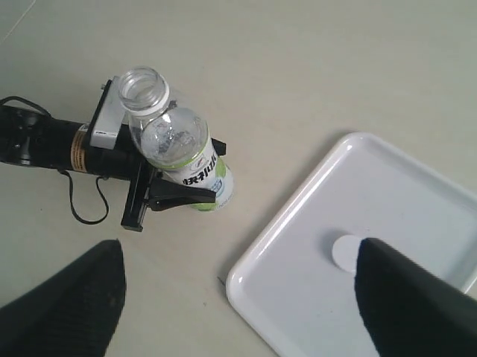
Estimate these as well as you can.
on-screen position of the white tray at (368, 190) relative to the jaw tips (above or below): above
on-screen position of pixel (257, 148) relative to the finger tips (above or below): above
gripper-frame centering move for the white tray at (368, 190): right: 6.2 inches / down: 4.2 inches
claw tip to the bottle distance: 7.5 inches
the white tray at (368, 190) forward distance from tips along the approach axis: 11.6 inches
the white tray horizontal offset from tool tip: right: 6.2 inches
